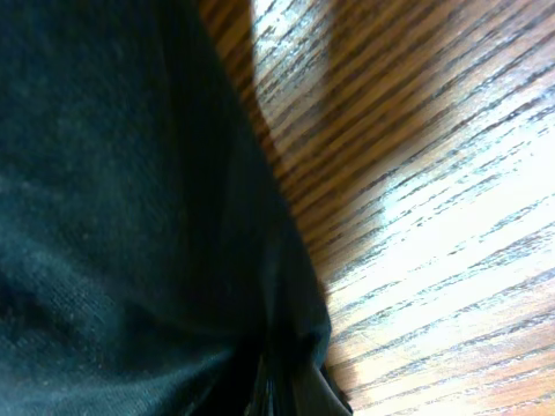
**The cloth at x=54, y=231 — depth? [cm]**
Around 8.0 cm.

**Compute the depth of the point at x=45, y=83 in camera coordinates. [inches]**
2.5 in or so.

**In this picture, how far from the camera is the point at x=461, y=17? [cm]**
About 5.3 cm.

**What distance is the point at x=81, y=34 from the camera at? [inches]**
Approximately 2.4 in.

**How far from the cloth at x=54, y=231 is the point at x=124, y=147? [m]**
approx 0.027 m

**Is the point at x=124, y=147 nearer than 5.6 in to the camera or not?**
Yep

